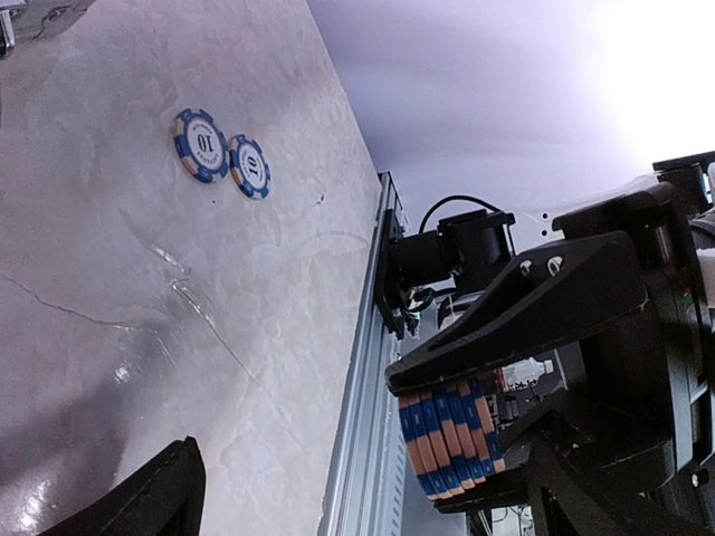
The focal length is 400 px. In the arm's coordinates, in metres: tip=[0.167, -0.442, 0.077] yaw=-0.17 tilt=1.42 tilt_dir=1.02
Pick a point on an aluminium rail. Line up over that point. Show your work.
Aluminium rail: at (363, 369)
Spot straight below the gripper: (174, 468)
Error right in the image ≈ 0.175 m
Error up in the image ≈ 0.120 m
Image right, in the arm's axes = (cos(yaw), sin(yaw)) = (cos(-0.17), sin(-0.17)) = (0.986, -0.169)
Image up, in the arm's axes = (-sin(yaw), cos(yaw)) = (0.169, 0.986)
Move = error right · image right + error up · image up = 0.175 · (0.986, -0.169) + 0.120 · (0.169, 0.986) = (0.193, 0.089) m
Goal = tip + move = (0.167, -0.442) + (0.193, 0.089) = (0.360, -0.353) m
Length of the move = √(0.193² + 0.089²) = 0.213 m
Already lined up (within 0.02 m)? 0.213 ≥ 0.02, so no
